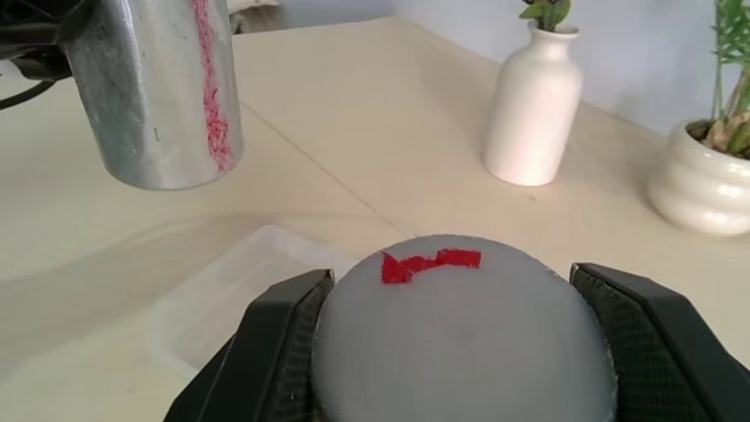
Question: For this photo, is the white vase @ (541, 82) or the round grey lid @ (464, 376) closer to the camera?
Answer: round grey lid

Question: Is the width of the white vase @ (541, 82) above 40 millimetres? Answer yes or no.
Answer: Yes.

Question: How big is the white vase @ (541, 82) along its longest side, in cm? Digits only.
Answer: 14.1

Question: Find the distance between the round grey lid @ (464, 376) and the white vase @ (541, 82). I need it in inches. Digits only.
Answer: 17.5

